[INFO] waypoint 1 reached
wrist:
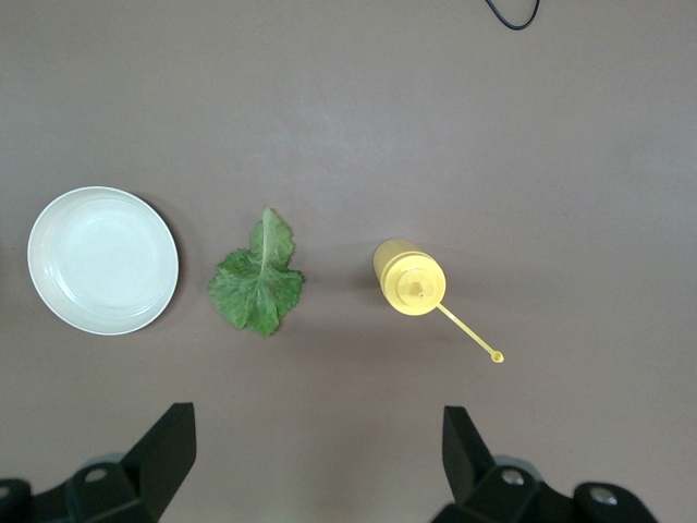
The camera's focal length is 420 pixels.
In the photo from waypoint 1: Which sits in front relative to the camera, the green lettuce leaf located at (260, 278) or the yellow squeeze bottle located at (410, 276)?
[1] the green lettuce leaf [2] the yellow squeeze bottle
2
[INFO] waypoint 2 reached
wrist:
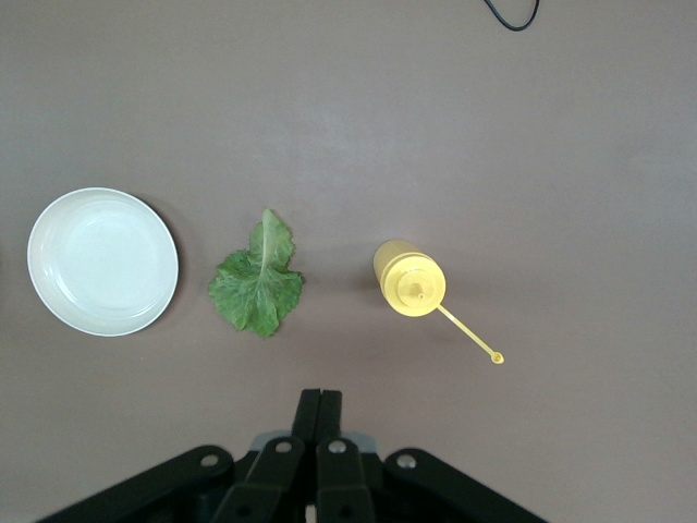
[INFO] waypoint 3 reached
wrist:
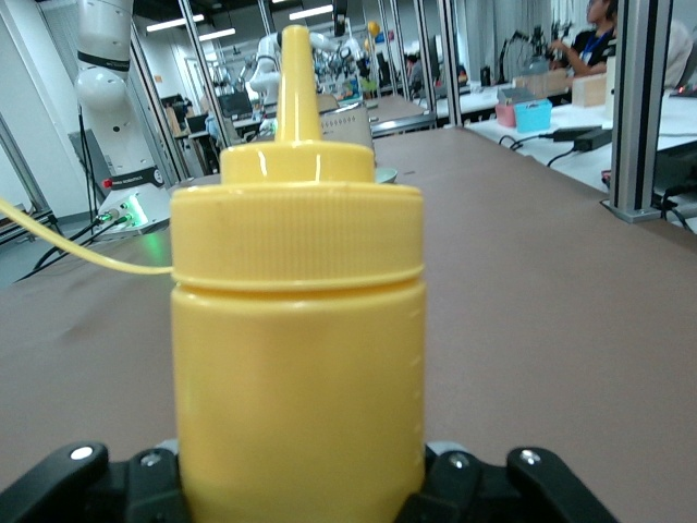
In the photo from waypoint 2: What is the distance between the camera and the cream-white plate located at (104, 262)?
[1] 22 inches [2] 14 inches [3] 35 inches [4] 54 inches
1
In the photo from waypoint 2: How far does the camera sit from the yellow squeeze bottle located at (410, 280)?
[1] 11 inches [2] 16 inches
2
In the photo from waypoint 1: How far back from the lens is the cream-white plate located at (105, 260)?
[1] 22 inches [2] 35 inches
1
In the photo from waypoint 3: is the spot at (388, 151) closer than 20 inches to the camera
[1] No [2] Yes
1
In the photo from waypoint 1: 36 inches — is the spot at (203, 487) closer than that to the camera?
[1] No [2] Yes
2
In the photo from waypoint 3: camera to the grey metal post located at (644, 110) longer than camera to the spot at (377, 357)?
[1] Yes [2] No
1
